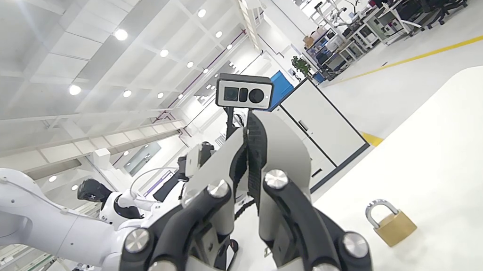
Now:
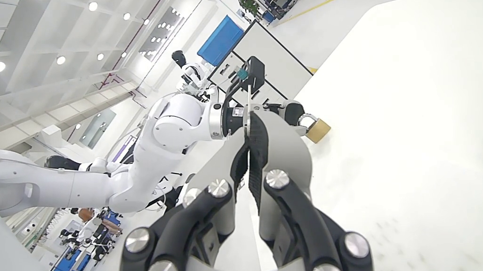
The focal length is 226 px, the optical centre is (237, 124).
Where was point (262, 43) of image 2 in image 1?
[312, 102]
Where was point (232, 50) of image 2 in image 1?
[280, 104]
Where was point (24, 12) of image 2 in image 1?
[107, 50]
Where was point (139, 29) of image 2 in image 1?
[198, 76]
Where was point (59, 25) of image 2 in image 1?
[130, 65]
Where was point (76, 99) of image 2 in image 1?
[129, 130]
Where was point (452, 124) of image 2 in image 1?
out of view
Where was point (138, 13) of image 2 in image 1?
[200, 63]
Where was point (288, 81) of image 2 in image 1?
[337, 144]
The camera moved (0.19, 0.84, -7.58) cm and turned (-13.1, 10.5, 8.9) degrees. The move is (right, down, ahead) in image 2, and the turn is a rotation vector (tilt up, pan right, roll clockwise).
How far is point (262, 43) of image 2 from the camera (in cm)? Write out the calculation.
Match in image 1: (312, 102)
Lens distortion: small
With the camera's turn undone = (312, 102) rotated by (13.1, -10.5, -8.9) degrees = (263, 41)
Parallax in y = 41 - 43 = -2 px, too small to triangulate
Depth by eye: about 228.8 cm
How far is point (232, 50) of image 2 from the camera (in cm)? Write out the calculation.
Match in image 1: (280, 104)
Lens distortion: small
With the camera's turn undone = (280, 104) rotated by (13.1, -10.5, -8.9) degrees = (231, 47)
Parallax in y = 47 - 50 = -3 px, too small to triangulate
Depth by eye: about 225.0 cm
